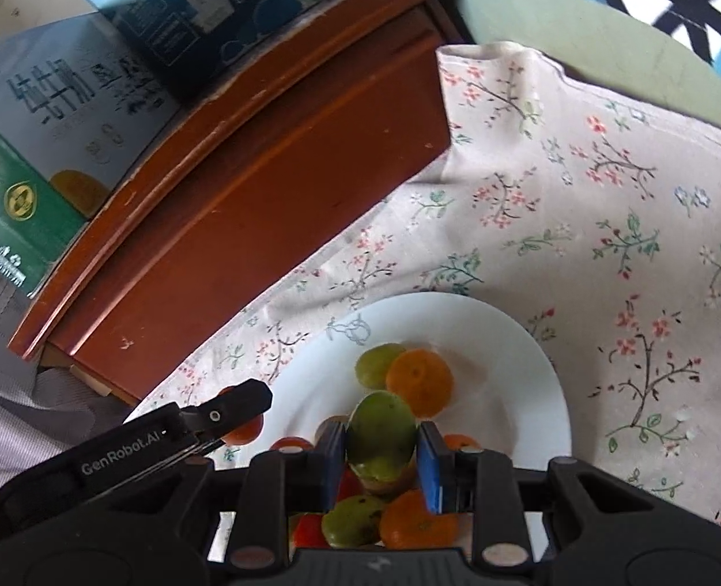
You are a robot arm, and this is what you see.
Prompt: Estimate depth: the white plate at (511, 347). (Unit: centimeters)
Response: 19.9

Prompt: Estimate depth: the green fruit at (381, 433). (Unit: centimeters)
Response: 13.4

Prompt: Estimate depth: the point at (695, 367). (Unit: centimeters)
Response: 14.7

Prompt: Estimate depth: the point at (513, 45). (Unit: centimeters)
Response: 22.6

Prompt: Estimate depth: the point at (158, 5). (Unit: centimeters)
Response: 38.2

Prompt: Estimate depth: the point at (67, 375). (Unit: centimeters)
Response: 50.6

